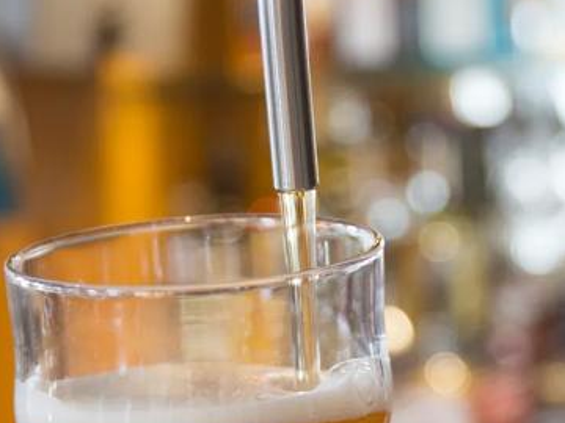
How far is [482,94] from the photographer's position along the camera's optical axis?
434 cm

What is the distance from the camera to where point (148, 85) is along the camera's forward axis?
4.11 meters

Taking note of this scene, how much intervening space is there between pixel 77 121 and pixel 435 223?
105cm

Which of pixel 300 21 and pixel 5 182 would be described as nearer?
pixel 300 21

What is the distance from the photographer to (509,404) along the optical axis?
139 inches

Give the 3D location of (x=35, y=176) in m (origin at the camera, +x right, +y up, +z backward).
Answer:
(-0.60, 0.09, -3.72)

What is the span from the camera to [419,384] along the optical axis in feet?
11.6

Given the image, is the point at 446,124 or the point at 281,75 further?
the point at 446,124

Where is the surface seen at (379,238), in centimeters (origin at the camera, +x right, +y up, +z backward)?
(4, -1, -70)

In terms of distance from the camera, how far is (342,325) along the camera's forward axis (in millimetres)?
686

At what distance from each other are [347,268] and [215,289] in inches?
2.6

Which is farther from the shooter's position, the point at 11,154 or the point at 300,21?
the point at 11,154

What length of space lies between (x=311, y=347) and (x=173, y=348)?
0.20 ft

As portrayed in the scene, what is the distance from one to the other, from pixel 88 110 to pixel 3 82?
1.85ft

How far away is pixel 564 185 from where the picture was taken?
4.22m

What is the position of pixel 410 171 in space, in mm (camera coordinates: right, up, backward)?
(359, 112, -4329)

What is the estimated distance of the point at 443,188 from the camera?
4.30m

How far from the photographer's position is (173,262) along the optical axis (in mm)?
757

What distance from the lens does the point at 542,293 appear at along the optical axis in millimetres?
3876

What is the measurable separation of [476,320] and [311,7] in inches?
37.2

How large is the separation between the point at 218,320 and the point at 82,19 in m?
3.10

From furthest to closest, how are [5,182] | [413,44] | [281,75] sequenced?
1. [413,44]
2. [5,182]
3. [281,75]

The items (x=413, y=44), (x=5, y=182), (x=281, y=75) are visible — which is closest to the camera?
(x=281, y=75)
